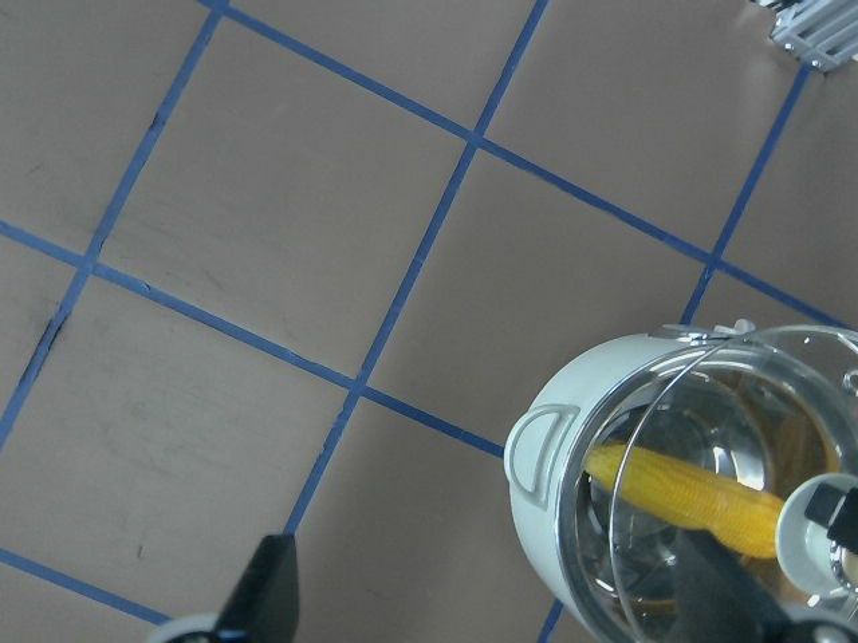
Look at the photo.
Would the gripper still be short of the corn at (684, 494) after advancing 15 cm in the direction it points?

yep

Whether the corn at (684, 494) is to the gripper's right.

yep

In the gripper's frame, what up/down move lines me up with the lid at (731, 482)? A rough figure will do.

The up/down move of the end effector in its own frame that lines it up with the lid at (731, 482) is 10 cm down.

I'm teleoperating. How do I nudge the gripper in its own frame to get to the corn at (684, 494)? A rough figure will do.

Shift 18 cm right, 10 cm down and 29 cm forward.

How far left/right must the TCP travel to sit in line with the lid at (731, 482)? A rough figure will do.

Around 22 cm right.

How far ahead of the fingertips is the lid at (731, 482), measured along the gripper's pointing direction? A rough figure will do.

Around 31 cm to go.

